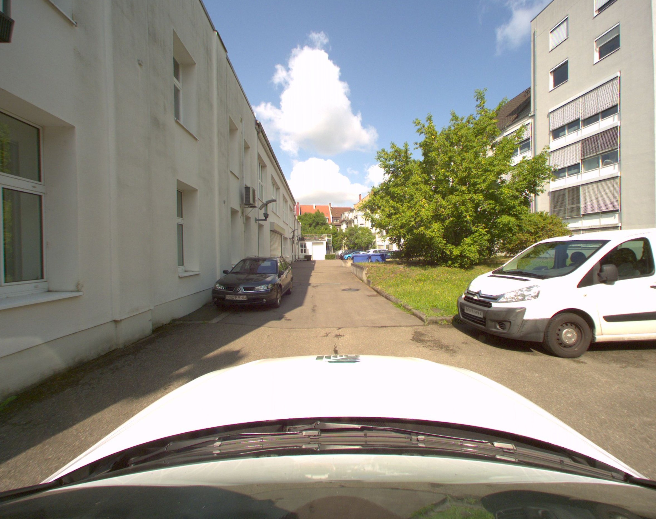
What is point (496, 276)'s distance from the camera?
506 centimetres

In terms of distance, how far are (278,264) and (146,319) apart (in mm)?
5294

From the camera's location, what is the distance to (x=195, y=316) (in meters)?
6.70

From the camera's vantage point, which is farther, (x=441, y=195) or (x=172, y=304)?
(x=441, y=195)

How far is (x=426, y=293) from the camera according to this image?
8973 mm

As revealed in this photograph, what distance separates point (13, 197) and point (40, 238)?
496 mm

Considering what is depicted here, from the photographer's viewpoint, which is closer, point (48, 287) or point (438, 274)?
point (48, 287)

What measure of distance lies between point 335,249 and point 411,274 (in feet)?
179

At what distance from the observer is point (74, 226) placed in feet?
14.7

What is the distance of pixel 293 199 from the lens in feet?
116

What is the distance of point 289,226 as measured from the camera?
32.8 m

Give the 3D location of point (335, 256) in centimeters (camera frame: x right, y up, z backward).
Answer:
(157, 65, -5463)

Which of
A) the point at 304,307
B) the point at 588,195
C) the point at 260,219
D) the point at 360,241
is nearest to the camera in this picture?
the point at 304,307

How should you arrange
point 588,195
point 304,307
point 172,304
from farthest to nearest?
point 588,195 → point 304,307 → point 172,304

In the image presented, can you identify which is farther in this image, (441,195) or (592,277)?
(441,195)

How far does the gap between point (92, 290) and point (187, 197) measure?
3.15 meters

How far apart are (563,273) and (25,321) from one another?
7.34 meters

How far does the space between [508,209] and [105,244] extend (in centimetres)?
1321

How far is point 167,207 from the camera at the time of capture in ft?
18.8

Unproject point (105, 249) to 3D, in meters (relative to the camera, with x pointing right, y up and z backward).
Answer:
(-3.68, 0.17, -4.54)

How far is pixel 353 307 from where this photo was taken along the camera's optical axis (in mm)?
7820

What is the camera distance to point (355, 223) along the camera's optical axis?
258 ft

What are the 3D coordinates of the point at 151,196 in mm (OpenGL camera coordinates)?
(-3359, 1202, -5205)
